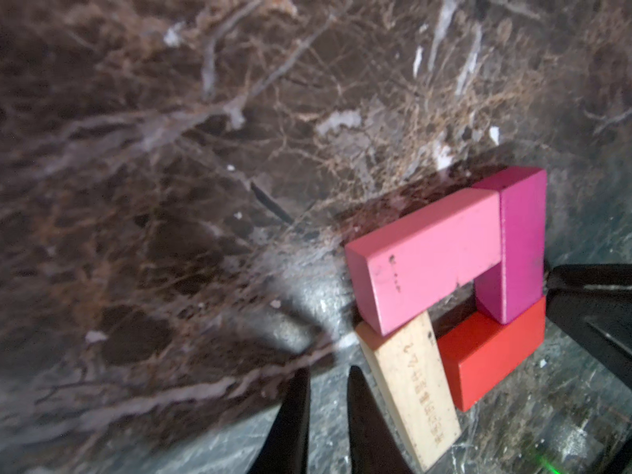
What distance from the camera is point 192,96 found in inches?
2.58

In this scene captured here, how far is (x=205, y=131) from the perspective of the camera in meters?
0.068

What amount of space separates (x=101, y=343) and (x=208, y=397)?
34 mm

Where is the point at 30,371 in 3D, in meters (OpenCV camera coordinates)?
(-0.068, 0.030, 0.066)

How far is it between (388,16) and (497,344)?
0.131 metres

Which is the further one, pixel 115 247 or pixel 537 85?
pixel 537 85

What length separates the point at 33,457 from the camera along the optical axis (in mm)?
71

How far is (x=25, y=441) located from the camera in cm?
6.9

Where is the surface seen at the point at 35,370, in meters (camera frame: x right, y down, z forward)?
(-0.067, 0.030, 0.066)

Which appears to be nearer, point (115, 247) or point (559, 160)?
point (115, 247)

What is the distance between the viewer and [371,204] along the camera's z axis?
3.66 inches

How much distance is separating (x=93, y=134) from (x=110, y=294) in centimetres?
3.6

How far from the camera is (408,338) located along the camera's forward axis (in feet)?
0.311

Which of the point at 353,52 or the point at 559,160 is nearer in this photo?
the point at 353,52

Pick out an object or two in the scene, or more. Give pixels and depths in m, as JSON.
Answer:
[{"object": "table", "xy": [159, 206], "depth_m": 0.068}, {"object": "tan block", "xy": [408, 382], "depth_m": 0.100}, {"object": "pink block", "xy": [426, 259], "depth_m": 0.089}]

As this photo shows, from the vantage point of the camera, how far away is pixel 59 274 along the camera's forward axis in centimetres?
6.4

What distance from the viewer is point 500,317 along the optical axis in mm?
118

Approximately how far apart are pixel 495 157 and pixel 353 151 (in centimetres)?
7.2
